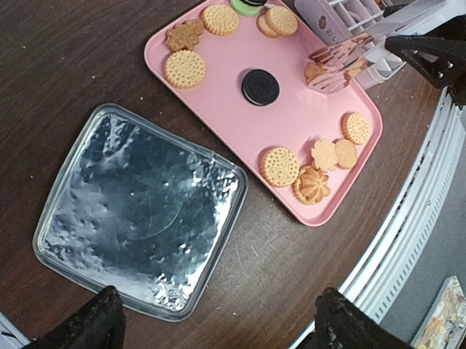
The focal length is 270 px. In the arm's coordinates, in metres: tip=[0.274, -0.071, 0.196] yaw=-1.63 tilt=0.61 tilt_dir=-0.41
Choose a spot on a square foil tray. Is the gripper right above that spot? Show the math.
Square foil tray: at (140, 213)
Spot straight below the gripper: (178, 240)
Error right in the image ≈ -0.041 m
Error up in the image ≈ 0.029 m
Image right, in the arm's axes = (cos(yaw), sin(yaw)) = (cos(-1.63), sin(-1.63)) = (-0.059, -0.998)
Image up, in the arm's axes = (-sin(yaw), cos(yaw)) = (0.998, -0.059)
Move = error right * image right + error up * image up = -0.041 * (-0.059, -0.998) + 0.029 * (0.998, -0.059) = (0.031, 0.039) m
Goal = tip + move = (0.274, -0.071) + (0.031, 0.039) = (0.305, -0.032) m
Length of the move = sqrt(0.031^2 + 0.039^2) = 0.050 m
Lined up (within 0.02 m)? 0.050 >= 0.02, so no
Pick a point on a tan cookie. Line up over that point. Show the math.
Tan cookie: at (186, 67)
Spot straight below the gripper: (178, 240)
Error right in the image ≈ 0.002 m
Error up in the image ≈ 0.189 m
Image right, in the arm's axes = (cos(yaw), sin(yaw)) = (cos(-1.63), sin(-1.63)) = (-0.059, -0.998)
Image up, in the arm's axes = (-sin(yaw), cos(yaw)) = (0.998, -0.059)
Move = error right * image right + error up * image up = 0.002 * (-0.059, -0.998) + 0.189 * (0.998, -0.059) = (0.189, -0.013) m
Goal = tip + move = (0.274, -0.071) + (0.189, -0.013) = (0.463, -0.084) m
Length of the move = sqrt(0.189^2 + (-0.013)^2) = 0.189 m
Already lined up (within 0.02 m)? 0.189 >= 0.02, so no
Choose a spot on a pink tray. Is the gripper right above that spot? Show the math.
Pink tray: at (303, 116)
Spot straight below the gripper: (178, 240)
Error right in the image ≈ 0.153 m
Error up in the image ≈ 0.149 m
Image right, in the arm's axes = (cos(yaw), sin(yaw)) = (cos(-1.63), sin(-1.63)) = (-0.059, -0.998)
Image up, in the arm's axes = (-sin(yaw), cos(yaw)) = (0.998, -0.059)
Move = error right * image right + error up * image up = 0.153 * (-0.059, -0.998) + 0.149 * (0.998, -0.059) = (0.140, -0.161) m
Goal = tip + move = (0.274, -0.071) + (0.140, -0.161) = (0.414, -0.232) m
Length of the move = sqrt(0.140^2 + (-0.161)^2) = 0.213 m
Lined up (within 0.02 m)? 0.213 >= 0.02, so no
